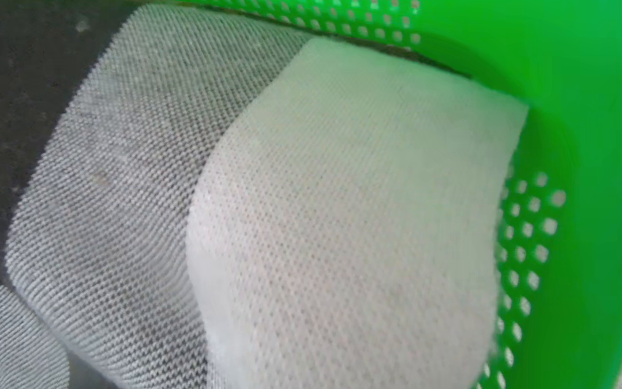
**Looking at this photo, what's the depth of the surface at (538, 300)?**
The depth of the surface at (538, 300) is 11 cm.

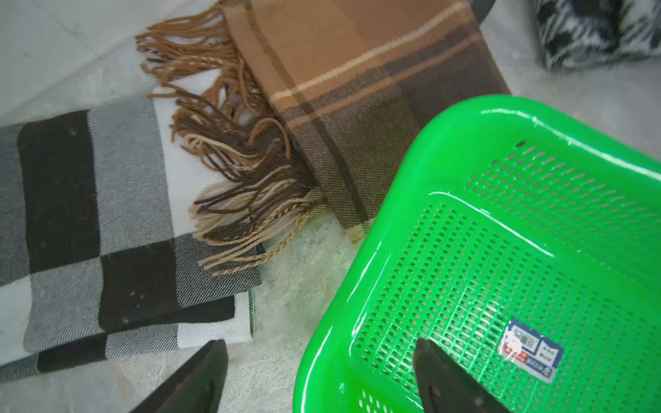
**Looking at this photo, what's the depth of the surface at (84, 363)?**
The depth of the surface at (84, 363) is 23 cm.

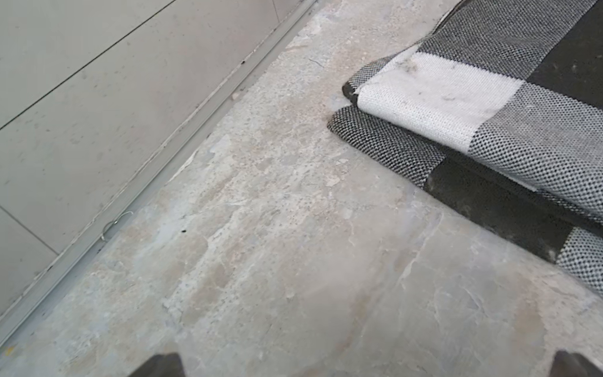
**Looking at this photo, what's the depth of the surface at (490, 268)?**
The depth of the surface at (490, 268) is 18 cm.

